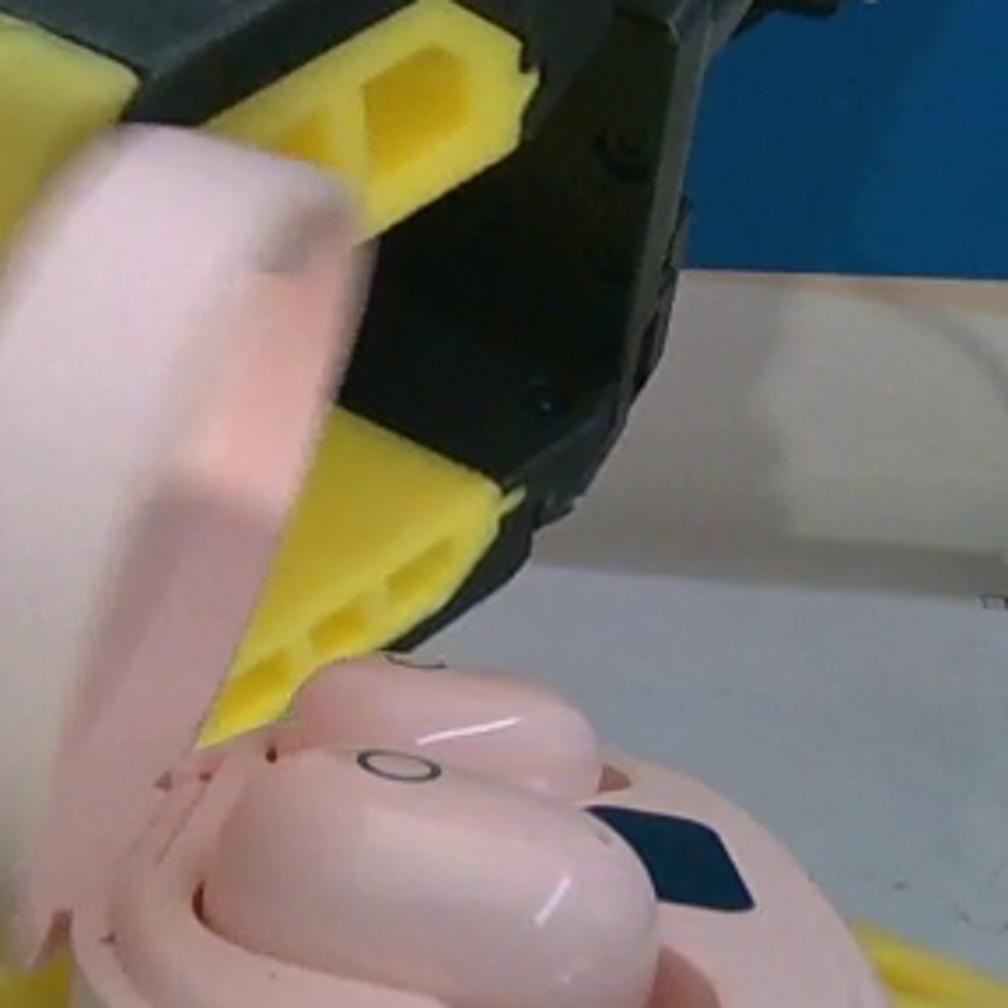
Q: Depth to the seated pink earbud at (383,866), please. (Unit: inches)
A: 2.4 inches.
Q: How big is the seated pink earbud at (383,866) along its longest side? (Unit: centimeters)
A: Approximately 2.0 centimeters.
